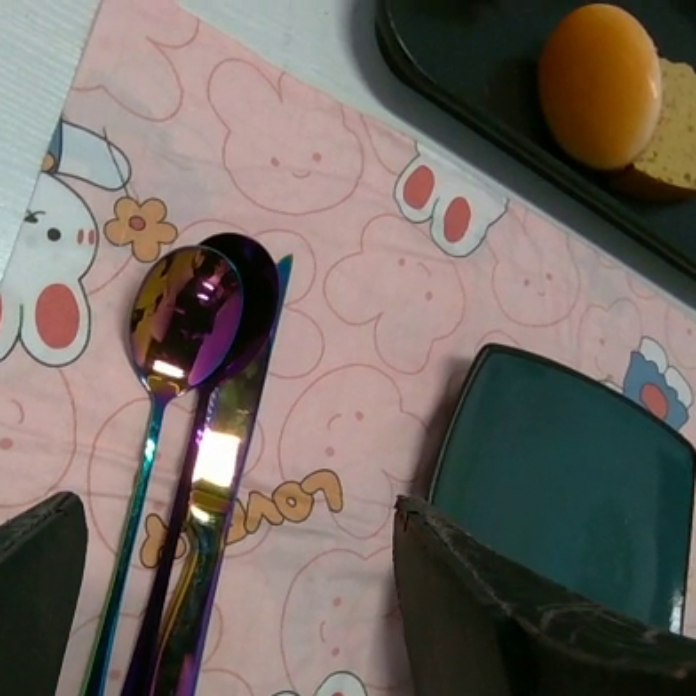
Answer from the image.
The hand is nearer to either the tray at (466, 54) or the pink placemat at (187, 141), and that one is the pink placemat.
